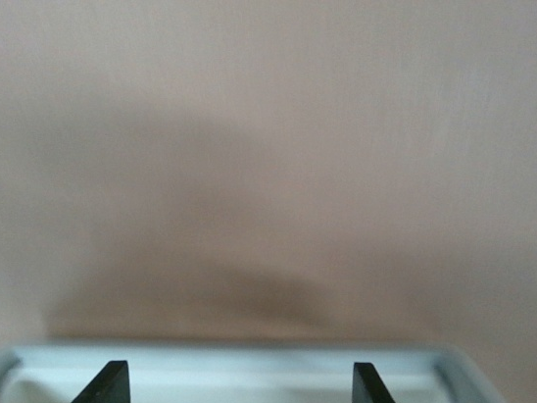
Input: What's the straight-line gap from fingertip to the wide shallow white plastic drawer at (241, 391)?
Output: 6.0cm
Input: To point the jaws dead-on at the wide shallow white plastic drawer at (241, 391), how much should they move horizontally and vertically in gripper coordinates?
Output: 0.3cm to the left and 3.0cm down
